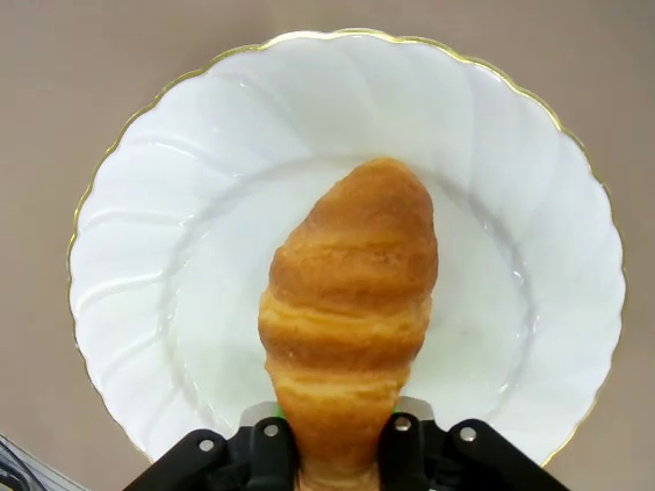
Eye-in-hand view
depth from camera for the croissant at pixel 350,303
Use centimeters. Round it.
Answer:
Approximately 11 cm
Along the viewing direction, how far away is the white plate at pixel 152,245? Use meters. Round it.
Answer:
Approximately 0.14 m
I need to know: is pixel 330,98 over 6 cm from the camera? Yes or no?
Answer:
Yes
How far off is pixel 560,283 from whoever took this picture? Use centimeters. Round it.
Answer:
Approximately 13 cm
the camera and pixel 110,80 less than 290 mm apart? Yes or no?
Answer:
Yes
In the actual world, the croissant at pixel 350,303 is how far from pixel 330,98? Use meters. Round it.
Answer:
Approximately 0.06 m
